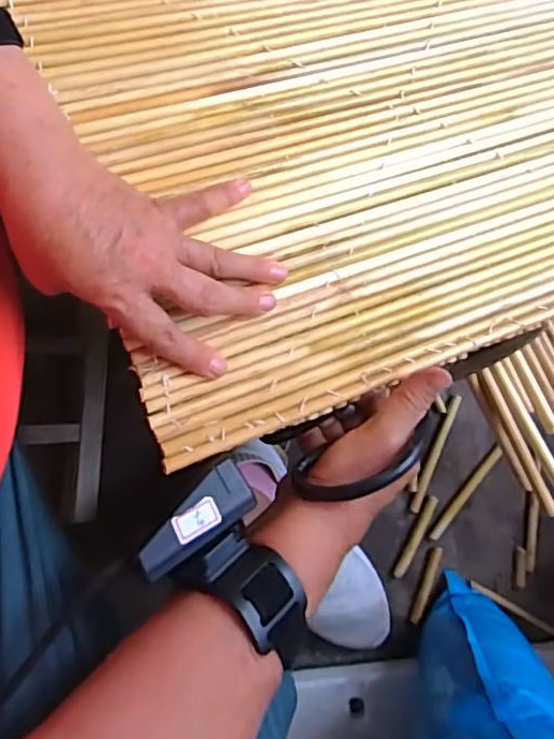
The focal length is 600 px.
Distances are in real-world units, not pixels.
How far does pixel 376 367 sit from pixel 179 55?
24.1 centimetres

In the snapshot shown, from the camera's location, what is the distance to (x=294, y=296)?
37.4 centimetres

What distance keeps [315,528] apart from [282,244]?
0.535 ft

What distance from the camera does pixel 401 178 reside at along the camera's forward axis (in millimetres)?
404

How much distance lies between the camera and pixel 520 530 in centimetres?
75.2

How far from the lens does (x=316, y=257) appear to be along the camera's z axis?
0.382 m

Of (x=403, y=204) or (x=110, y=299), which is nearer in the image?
(x=110, y=299)

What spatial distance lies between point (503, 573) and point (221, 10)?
664 millimetres

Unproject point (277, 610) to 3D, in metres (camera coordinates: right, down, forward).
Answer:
(-0.001, 0.109, 0.326)

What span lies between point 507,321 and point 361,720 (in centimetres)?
49.2

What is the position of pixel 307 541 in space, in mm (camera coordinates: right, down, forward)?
(15, 84, 350)

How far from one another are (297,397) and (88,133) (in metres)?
0.205

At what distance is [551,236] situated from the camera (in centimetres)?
43.6

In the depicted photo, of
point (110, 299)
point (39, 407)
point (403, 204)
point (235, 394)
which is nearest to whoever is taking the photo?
point (110, 299)

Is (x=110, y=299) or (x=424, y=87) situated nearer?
(x=110, y=299)

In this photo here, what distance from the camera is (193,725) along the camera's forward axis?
295 mm

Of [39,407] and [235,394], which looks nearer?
[235,394]

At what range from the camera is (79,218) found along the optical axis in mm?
289

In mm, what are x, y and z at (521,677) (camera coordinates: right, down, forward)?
(189, 226, 555)

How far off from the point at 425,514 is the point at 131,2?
0.610m

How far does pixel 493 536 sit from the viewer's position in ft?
2.470

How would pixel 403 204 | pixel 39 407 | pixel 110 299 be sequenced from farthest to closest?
pixel 39 407 > pixel 403 204 > pixel 110 299

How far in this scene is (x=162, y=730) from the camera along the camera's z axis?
29.0cm
